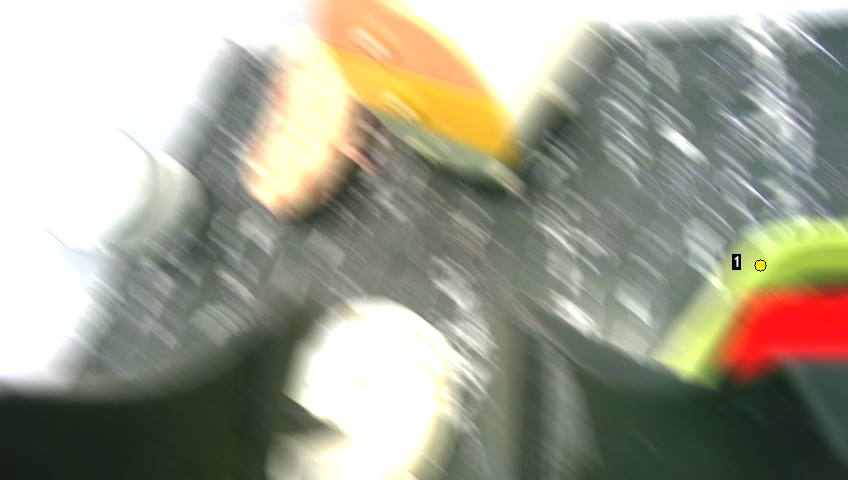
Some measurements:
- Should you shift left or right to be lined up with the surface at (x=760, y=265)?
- Right.
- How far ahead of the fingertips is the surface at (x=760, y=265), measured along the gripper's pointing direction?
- About 11.0 cm.
